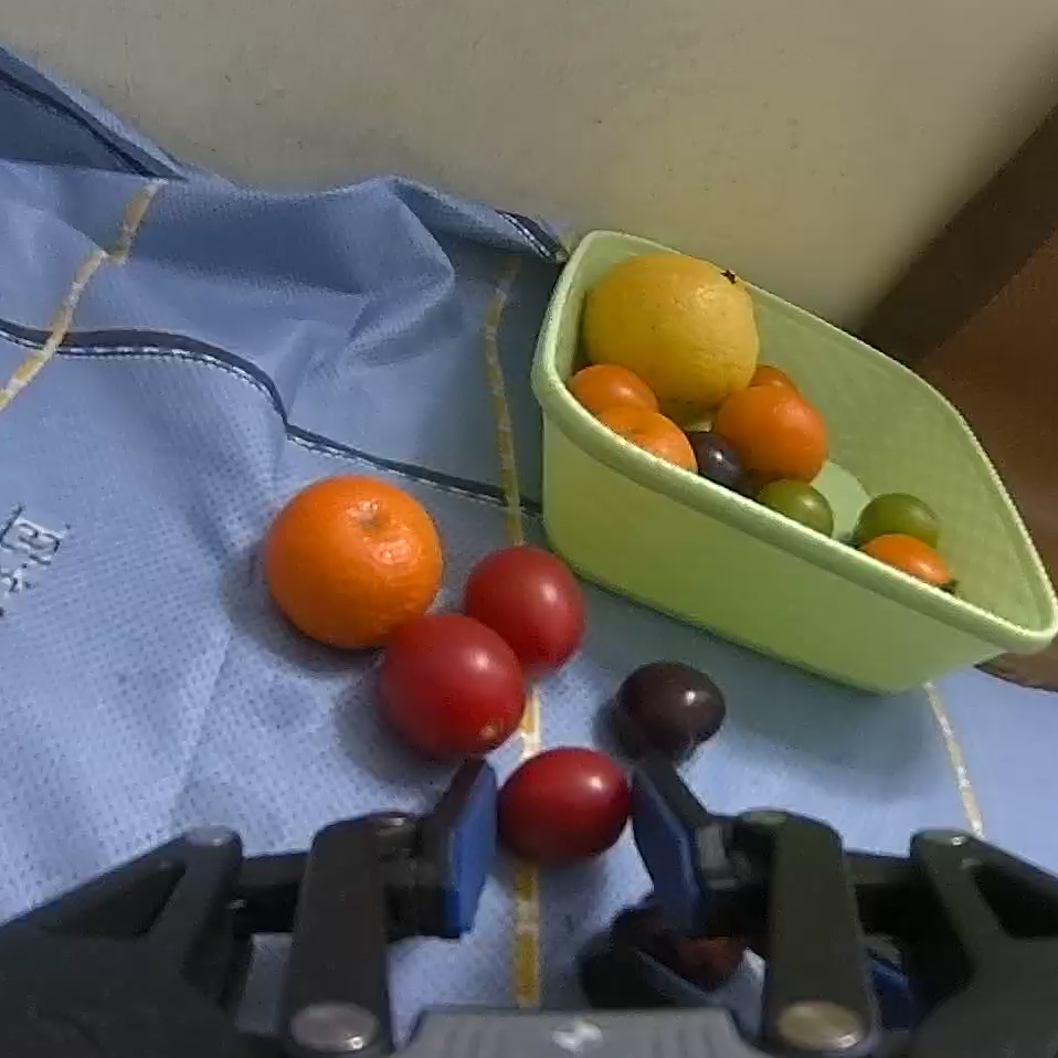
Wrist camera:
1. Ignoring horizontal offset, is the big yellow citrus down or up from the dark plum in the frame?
Up
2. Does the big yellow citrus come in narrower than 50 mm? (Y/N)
N
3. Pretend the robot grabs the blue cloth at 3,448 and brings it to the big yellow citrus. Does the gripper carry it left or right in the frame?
Right
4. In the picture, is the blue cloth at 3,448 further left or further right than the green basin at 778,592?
Left
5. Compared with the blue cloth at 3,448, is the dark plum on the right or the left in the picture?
Right
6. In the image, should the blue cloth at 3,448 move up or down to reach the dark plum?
Down
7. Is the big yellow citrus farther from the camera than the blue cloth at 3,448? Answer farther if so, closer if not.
Farther
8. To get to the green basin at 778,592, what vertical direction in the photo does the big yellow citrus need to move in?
Down
